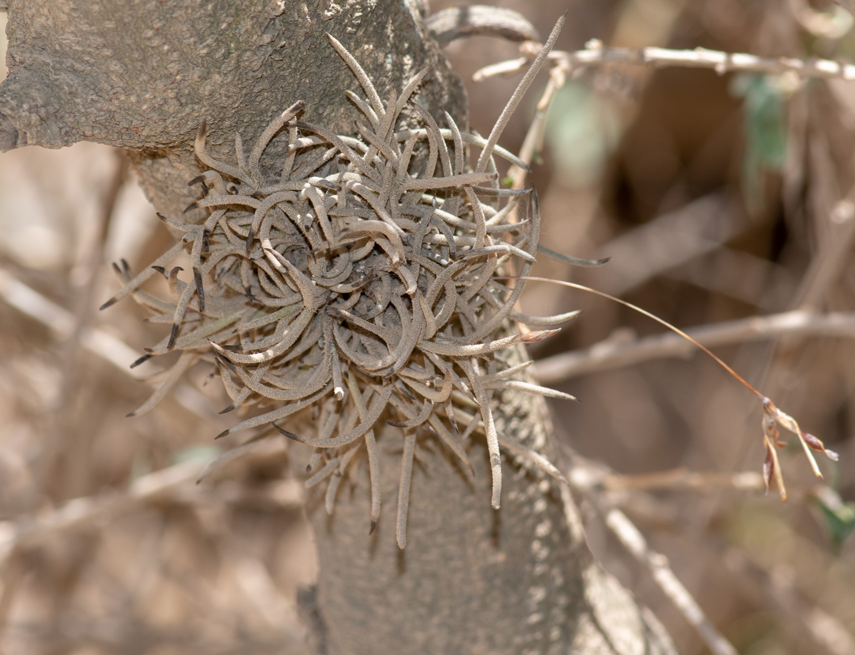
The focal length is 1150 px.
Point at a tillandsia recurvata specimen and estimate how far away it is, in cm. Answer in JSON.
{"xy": [356, 282], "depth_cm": 23.7}
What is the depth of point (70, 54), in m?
0.23
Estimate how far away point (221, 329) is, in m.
0.25
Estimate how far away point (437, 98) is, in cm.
25.4
